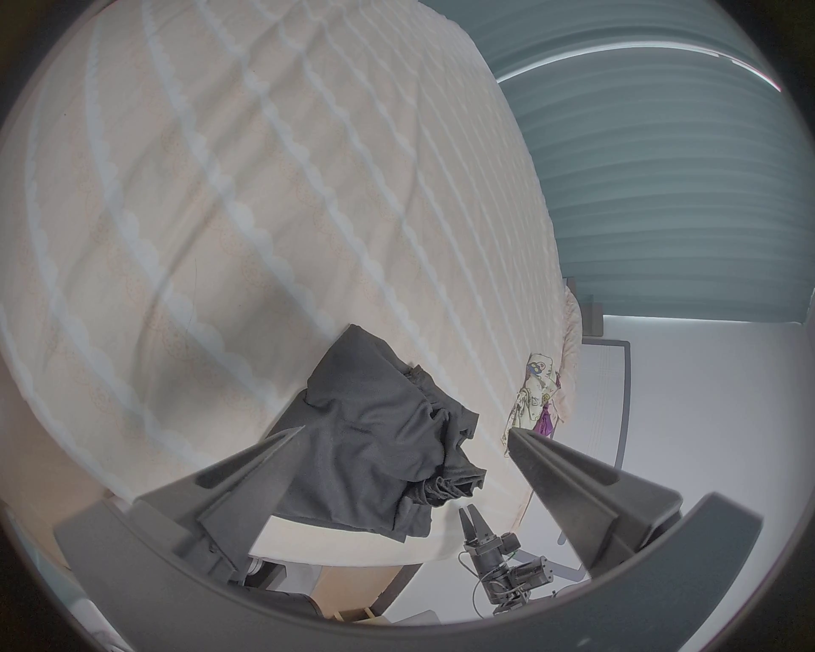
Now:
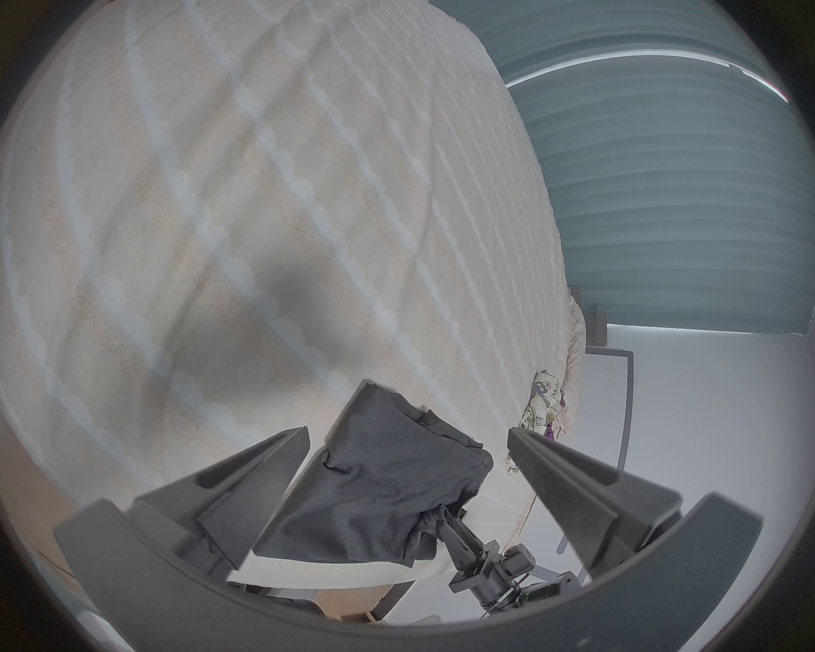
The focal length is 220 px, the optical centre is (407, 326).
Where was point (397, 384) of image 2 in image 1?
[384, 335]
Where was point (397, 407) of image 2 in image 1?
[383, 356]
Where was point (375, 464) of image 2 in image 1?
[360, 408]
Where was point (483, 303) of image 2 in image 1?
[471, 272]
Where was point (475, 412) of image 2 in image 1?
[466, 381]
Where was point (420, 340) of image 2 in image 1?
[407, 295]
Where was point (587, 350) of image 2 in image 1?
[584, 341]
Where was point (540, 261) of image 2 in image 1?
[531, 245]
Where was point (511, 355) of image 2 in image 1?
[502, 330]
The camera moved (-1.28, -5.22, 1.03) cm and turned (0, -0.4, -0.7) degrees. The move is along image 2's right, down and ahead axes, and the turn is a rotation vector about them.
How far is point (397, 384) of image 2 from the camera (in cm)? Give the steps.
Match in image 1: (384, 335)
Lens distortion: small
Without the rotation = (384, 335) rotated by (0, 0.4, 0.7) degrees = (385, 335)
Parallax in y = 335 − 384 = -49 px
Pixels from centre = 335 − 326 = 9 px
Depth = (focal length × move down − pixels from centre × move ahead) / parallax = (220 × (-5.22) − 9 × 1.03) / (-49) = (-1148.4 − 9.27) / (-49) = -1157.67 / (-49) = 23.6 cm
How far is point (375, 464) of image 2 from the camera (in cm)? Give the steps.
Match in image 1: (360, 408)
Lens distortion: too large to triangulate
Depth by eye ≈ 18.2 cm
